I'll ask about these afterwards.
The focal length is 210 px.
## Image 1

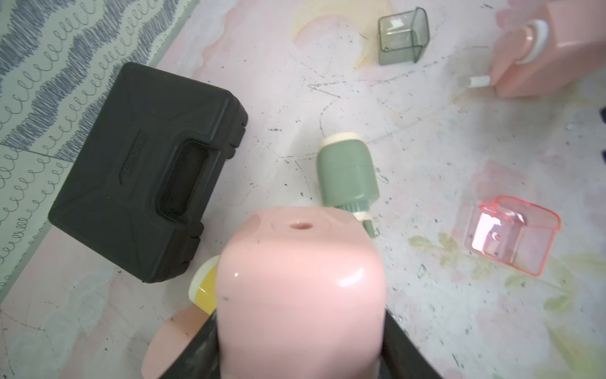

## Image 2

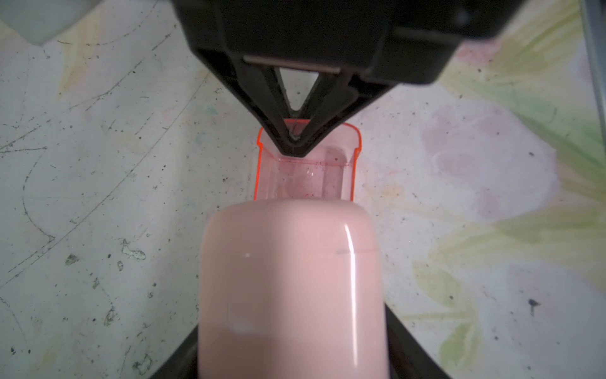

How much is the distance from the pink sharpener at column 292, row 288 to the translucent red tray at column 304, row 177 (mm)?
94
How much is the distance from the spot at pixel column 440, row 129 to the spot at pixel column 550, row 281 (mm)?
96
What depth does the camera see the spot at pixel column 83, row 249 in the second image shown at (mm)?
154
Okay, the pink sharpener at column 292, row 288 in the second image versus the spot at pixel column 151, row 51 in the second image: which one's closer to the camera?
pink sharpener at column 292, row 288 in the second image
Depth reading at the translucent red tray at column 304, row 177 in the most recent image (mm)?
141
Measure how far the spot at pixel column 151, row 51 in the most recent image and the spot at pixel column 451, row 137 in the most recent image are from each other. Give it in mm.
237
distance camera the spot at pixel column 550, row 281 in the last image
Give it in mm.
114
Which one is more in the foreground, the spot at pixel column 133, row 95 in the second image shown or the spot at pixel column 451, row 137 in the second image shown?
spot at pixel column 451, row 137 in the second image shown
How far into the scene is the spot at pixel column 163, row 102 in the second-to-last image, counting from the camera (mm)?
271
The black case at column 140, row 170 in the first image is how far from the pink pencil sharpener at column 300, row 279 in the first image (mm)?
280
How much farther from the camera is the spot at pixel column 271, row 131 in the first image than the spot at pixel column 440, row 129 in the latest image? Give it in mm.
173
